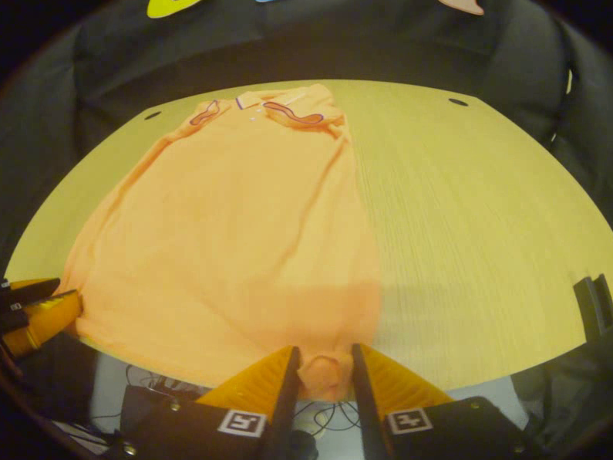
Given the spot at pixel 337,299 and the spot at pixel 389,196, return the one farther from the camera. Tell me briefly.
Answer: The spot at pixel 389,196 is more distant.
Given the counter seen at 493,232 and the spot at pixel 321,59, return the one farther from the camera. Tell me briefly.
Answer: The spot at pixel 321,59 is more distant.
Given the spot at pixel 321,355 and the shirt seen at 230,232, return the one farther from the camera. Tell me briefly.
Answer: The shirt seen at 230,232 is more distant.
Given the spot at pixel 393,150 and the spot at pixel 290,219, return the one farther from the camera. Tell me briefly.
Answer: The spot at pixel 393,150 is more distant.
